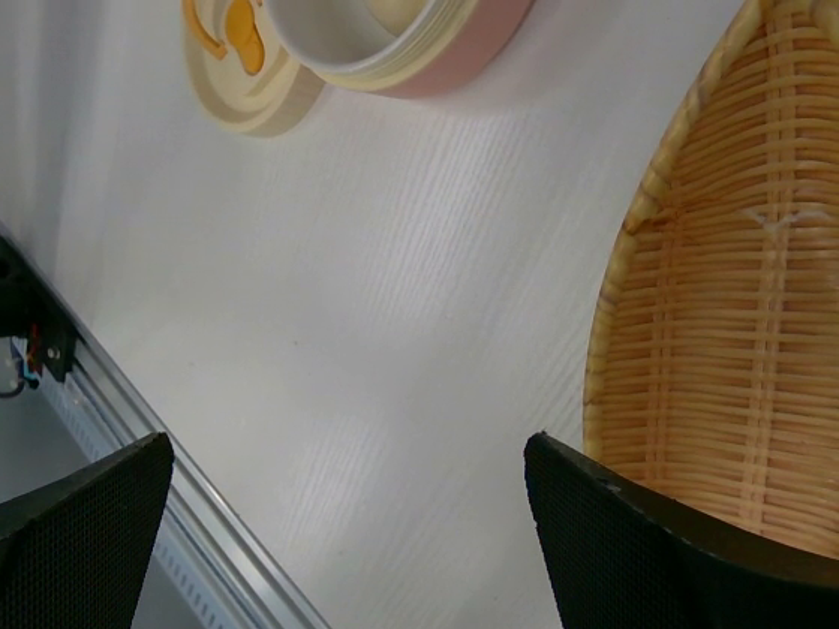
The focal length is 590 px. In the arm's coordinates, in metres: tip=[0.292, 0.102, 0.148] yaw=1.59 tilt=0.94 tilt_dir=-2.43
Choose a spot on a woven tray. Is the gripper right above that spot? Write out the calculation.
Woven tray: pixel (713, 366)
Going straight down, the gripper lands at: (557, 364)
Offset right in the image ≈ 0.060 m
Offset up in the image ≈ 0.010 m
Image right, in the arm's axes = (cos(yaw), sin(yaw)) = (cos(1.59), sin(1.59)) = (-0.019, 1.000)
Image up, in the arm's axes = (-sin(yaw), cos(yaw)) = (-1.000, -0.019)
Move = offset right × image right + offset up × image up = 0.060 × (-0.019, 1.000) + 0.010 × (-1.000, -0.019) = (-0.011, 0.060) m
Target = tip + move = (0.292, 0.102) + (-0.011, 0.060) = (0.281, 0.162) m
Distance to move = √((-0.011)² + 0.060²) = 0.061 m
Lined up (within 0.02 m)? 0.061 ≥ 0.02, so no
